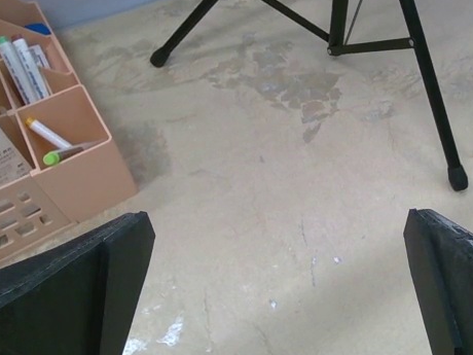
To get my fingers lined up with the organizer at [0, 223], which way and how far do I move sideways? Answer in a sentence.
The TCP must translate sideways to align with the organizer at [0, 223], by 25.1 cm to the left.

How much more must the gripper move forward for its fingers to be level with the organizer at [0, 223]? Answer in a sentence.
Looking down the gripper's axis, the fingertips are behind the organizer at [0, 223] by 12.2 cm.

